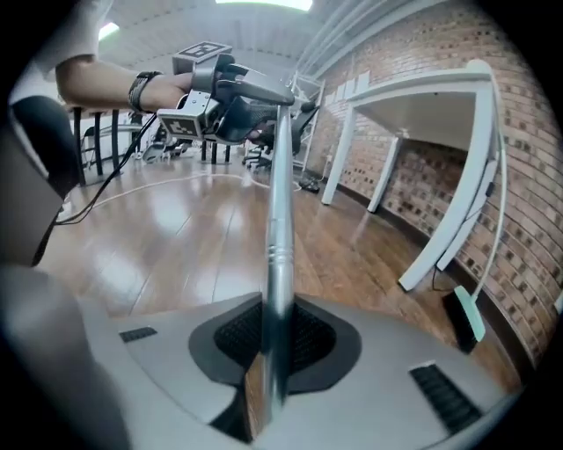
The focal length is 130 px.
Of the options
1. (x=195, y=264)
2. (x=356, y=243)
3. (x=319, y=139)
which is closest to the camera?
(x=195, y=264)

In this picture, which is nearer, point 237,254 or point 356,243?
point 237,254

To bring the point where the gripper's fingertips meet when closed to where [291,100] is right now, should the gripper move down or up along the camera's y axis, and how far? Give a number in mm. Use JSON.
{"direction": "up", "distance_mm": 218}

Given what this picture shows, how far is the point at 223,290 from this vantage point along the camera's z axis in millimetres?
254

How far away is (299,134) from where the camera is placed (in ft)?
4.450

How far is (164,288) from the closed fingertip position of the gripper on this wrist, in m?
0.277

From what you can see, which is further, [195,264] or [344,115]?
[344,115]

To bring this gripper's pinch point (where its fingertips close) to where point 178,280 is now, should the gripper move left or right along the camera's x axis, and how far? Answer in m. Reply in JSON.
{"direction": "left", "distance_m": 0.222}

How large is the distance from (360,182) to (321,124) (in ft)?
4.795

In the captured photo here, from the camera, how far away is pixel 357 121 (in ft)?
3.765

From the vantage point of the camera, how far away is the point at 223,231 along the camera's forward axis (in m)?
0.429

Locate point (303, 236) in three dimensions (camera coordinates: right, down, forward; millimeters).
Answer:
(86, 50, 496)

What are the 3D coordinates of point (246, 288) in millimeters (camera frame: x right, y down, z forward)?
(-74, 144, 271)

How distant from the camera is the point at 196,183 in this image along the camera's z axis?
2.686ft

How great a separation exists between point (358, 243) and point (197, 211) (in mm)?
709

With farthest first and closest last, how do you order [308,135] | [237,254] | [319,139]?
1. [308,135]
2. [319,139]
3. [237,254]

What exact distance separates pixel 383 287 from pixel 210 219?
25.35 inches

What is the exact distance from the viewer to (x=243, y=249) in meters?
0.378

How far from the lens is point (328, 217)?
71.4 cm

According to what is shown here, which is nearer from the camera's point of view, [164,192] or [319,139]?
[164,192]

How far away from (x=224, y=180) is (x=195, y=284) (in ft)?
2.935

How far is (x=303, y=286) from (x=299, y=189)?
0.934 meters

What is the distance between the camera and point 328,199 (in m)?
0.893

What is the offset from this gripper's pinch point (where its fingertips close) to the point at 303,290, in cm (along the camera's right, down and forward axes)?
(6.1, 10.6, 18.7)

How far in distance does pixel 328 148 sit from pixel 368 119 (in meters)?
0.765

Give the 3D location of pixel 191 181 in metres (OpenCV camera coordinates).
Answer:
(-0.648, -0.309, 0.837)

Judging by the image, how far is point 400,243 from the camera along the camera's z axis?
0.624 meters
